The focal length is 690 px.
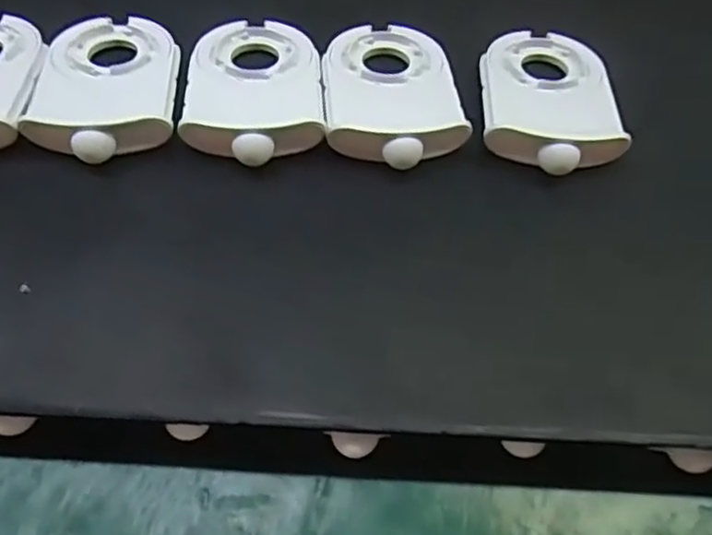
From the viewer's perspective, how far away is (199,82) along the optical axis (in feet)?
0.981

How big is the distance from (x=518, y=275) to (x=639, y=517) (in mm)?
97

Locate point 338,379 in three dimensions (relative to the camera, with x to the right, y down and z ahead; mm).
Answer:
(-6, 39, 241)

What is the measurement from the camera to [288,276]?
262 mm

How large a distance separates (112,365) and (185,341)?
26 mm

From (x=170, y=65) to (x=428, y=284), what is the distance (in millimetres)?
152

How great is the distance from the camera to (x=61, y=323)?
0.808ft

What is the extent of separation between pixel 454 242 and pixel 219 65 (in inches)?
5.20

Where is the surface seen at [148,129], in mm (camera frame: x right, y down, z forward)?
(-85, -56, 282)

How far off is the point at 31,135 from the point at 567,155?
215 mm

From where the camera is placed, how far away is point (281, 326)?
9.80 inches

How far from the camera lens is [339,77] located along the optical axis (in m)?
0.306

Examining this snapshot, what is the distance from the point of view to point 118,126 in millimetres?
276

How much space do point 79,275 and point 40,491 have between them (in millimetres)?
78

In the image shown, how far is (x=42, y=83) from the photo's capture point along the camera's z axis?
0.956 ft

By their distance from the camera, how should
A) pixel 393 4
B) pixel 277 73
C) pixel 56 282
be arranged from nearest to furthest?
1. pixel 56 282
2. pixel 277 73
3. pixel 393 4

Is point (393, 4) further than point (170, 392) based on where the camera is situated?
Yes

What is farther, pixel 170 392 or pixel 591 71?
pixel 591 71

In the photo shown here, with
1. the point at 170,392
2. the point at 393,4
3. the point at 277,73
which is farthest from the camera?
the point at 393,4

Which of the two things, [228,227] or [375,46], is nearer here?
[228,227]

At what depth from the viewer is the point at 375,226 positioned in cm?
27.6

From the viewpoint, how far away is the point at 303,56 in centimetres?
31.3

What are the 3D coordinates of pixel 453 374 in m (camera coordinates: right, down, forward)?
(0.035, 0.038, 0.246)
